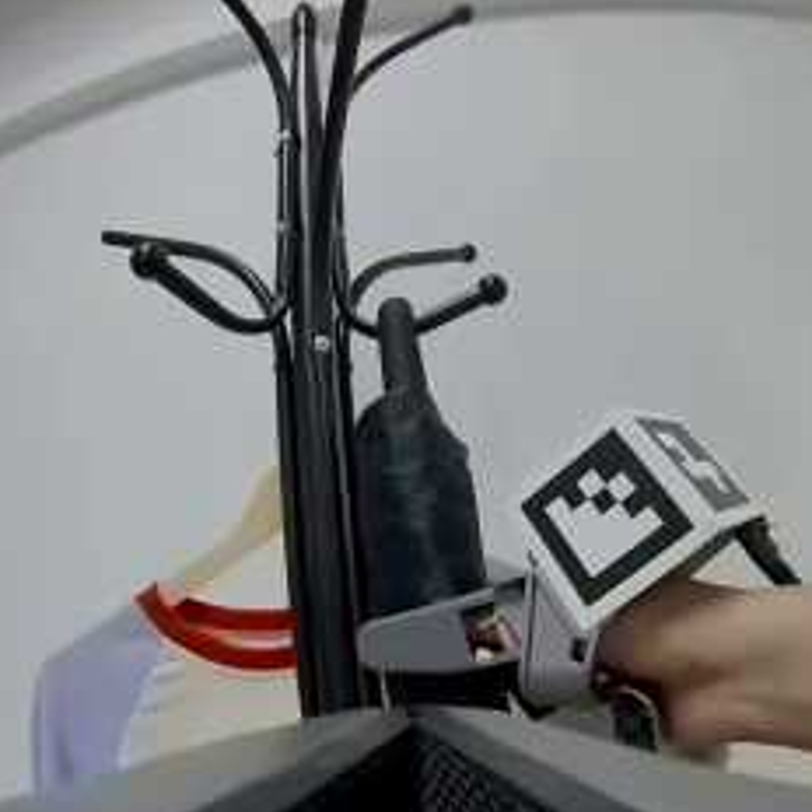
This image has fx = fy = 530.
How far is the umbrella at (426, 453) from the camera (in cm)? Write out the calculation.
Actual size ≈ 6.6 cm
Edges: (354, 461), (466, 450)
Size in pixels = sqrt((466 - 354)^2 + (461 - 450)^2) = 113 px
Depth = focal length * actual size / size in pixels = 530 * 6.6 / 113 = 31.0 cm
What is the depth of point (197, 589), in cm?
36.5
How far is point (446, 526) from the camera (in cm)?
28.8
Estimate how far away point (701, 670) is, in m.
0.188
